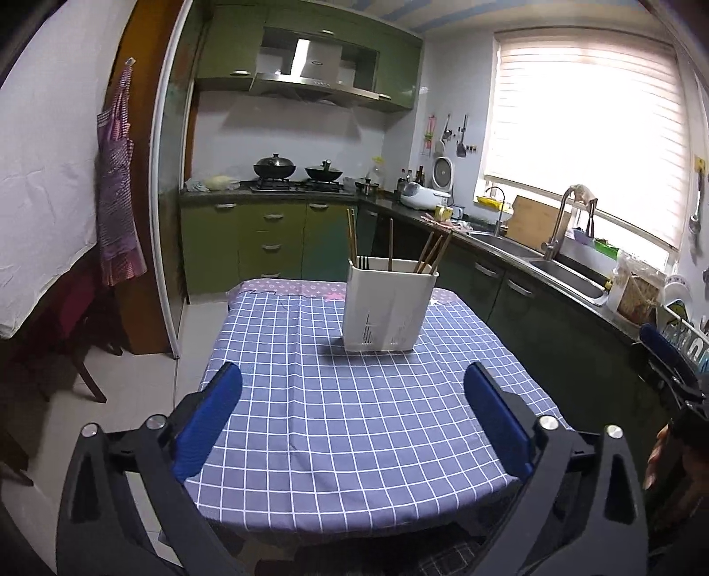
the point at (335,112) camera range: 6.8 ft
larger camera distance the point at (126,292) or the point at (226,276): The point at (226,276)
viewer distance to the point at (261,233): 5.9 ft
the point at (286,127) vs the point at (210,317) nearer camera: The point at (210,317)
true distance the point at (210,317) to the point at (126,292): 2.3 ft
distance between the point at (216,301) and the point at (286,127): 5.0 ft
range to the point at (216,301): 6.1 ft
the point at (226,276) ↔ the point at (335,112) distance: 5.5 ft
